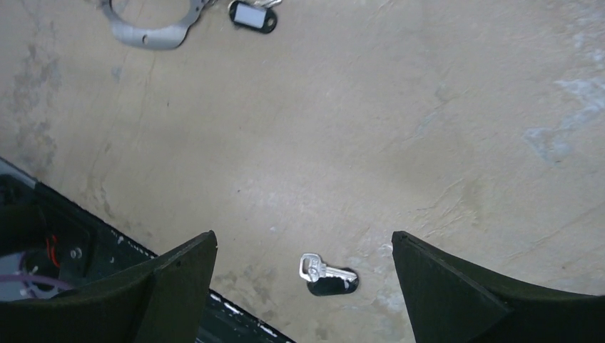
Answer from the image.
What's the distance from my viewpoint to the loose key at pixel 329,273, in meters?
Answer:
0.278
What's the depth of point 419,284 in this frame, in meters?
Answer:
0.113
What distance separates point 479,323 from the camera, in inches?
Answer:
2.9
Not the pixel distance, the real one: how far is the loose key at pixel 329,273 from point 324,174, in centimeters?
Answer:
8.9
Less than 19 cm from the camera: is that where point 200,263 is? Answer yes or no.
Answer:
yes
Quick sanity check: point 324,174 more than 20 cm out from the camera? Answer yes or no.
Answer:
yes
